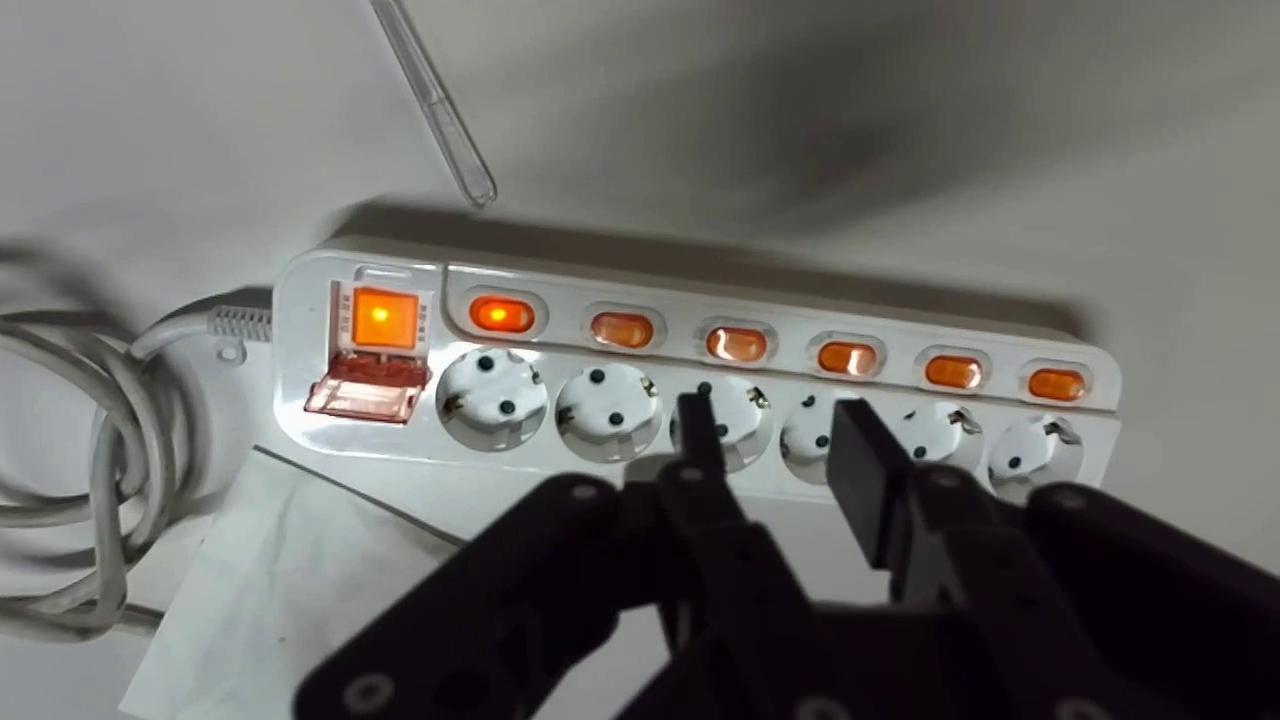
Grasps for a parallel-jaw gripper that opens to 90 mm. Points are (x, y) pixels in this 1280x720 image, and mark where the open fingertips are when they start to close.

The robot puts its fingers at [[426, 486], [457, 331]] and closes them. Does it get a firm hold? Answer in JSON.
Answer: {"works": false, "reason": "slips"}

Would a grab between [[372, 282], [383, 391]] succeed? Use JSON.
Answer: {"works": false, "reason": "finger_hits_object"}

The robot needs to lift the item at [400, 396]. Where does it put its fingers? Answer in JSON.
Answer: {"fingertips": [[357, 352], [362, 445]]}

